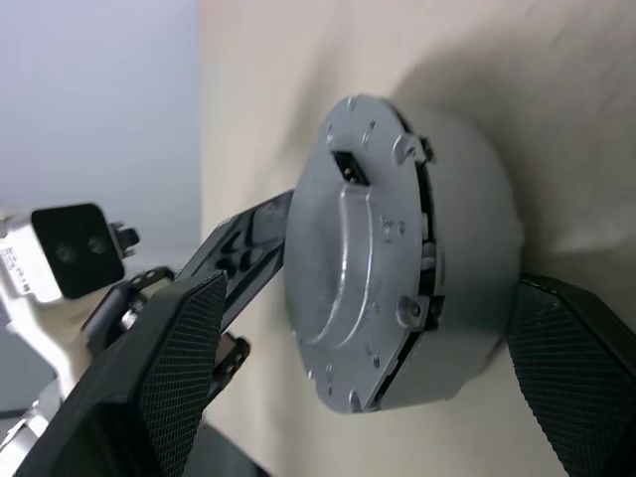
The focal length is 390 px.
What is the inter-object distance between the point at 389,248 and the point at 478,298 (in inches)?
0.84

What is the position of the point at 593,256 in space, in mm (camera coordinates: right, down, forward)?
(61, 4, 84)

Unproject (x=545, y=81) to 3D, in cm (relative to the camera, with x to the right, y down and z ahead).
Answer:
(5.4, -3.6, 9.1)

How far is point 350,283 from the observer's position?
0.10 m

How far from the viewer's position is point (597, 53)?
8.0 cm

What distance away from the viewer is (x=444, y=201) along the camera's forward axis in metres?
0.08

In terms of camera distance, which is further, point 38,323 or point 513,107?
point 38,323

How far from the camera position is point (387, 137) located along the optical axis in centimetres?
8.7

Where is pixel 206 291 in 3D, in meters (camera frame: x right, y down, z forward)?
(-0.023, 0.012, 0.085)

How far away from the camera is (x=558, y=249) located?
0.09 m

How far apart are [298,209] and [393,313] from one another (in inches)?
2.42

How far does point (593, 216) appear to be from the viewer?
0.273 ft

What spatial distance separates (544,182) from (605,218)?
16 millimetres

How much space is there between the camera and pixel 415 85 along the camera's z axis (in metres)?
0.13

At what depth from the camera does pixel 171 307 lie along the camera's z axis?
0.07 metres

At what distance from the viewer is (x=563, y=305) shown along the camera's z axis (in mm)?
72

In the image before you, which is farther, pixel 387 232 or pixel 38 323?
pixel 38 323

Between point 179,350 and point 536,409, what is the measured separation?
7.3cm

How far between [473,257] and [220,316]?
5.9 centimetres

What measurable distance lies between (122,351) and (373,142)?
0.224 ft
